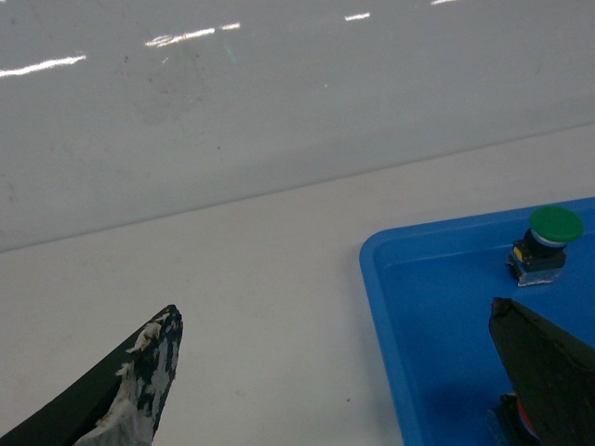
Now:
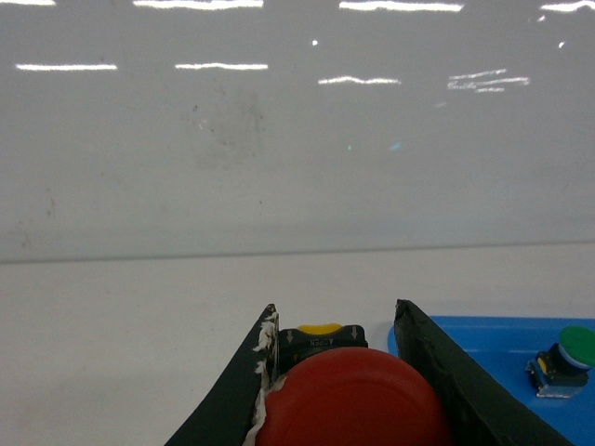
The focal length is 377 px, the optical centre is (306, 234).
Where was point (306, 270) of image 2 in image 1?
[277, 209]
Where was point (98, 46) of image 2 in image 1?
out of view
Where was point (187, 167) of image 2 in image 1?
[135, 125]
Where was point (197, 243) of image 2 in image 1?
[166, 203]
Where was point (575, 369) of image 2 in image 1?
[550, 249]
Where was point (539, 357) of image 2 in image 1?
[515, 246]
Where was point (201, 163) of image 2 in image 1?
[148, 118]
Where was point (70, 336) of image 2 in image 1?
[52, 310]
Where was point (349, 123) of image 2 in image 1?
[290, 45]
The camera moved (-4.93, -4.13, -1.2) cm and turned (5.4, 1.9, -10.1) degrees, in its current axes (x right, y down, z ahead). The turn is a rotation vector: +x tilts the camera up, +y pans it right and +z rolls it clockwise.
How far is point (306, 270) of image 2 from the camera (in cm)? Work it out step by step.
Same point in image 1: (277, 209)
Lens distortion: small
With the camera's turn undone = (277, 209) rotated by (-5.4, -1.9, 10.1) degrees = (266, 239)
Shift in x = 266 - 306 = -40 px
Pixels from centre = 266 - 306 = -40 px
Depth = (focal length * move right - pixels from centre * move ahead) / shift = (377 * (-4.93) - (-40) * (-1.2)) / (-40) = (-1858.61 - 48) / (-40) = -1906.61 / (-40) = 47.7 cm
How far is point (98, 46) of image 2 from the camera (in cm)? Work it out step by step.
Same point in image 1: out of view, so can't triangulate
Depth by eye: about 39.4 cm
